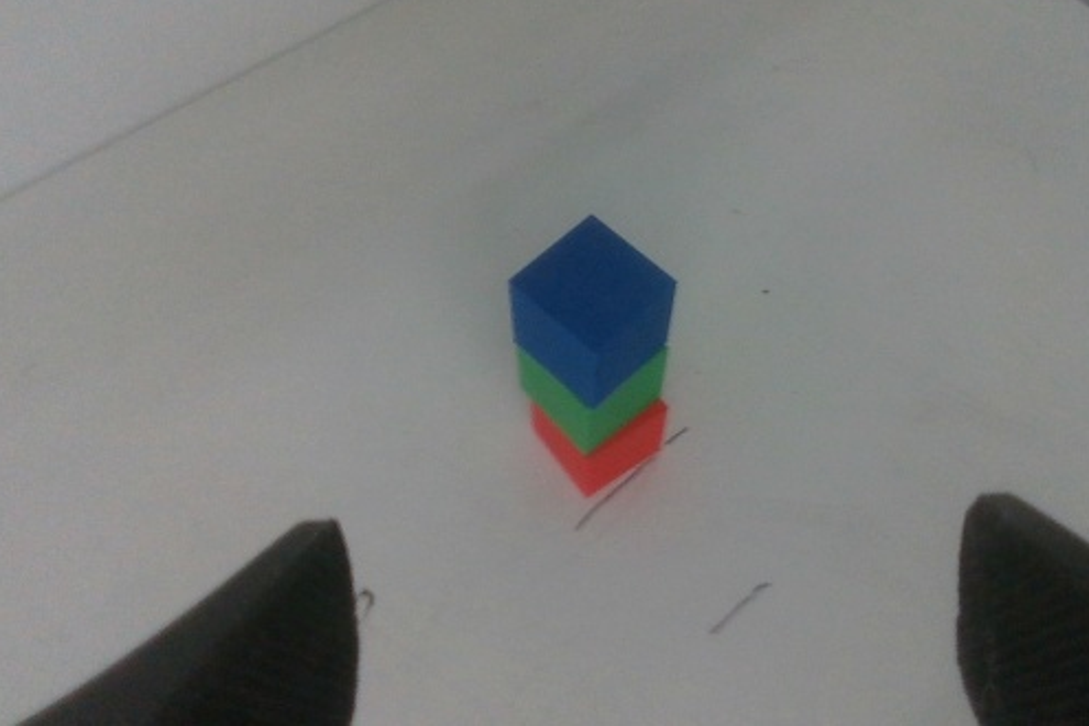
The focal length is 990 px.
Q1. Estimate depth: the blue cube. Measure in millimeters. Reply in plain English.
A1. The depth is 398 millimeters.

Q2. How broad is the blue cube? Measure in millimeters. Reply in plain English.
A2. 62 millimeters, roughly.

